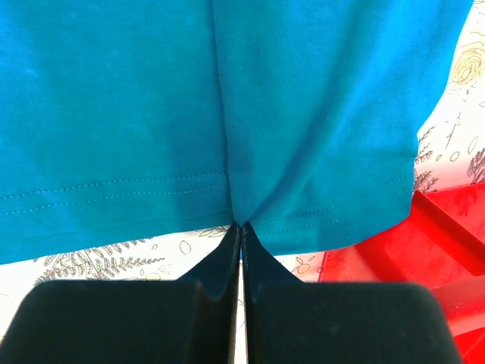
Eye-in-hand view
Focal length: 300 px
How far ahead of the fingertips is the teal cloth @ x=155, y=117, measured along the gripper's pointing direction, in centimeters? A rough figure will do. Estimated 1 centimetre.
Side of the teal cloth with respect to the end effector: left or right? Left, no doubt.
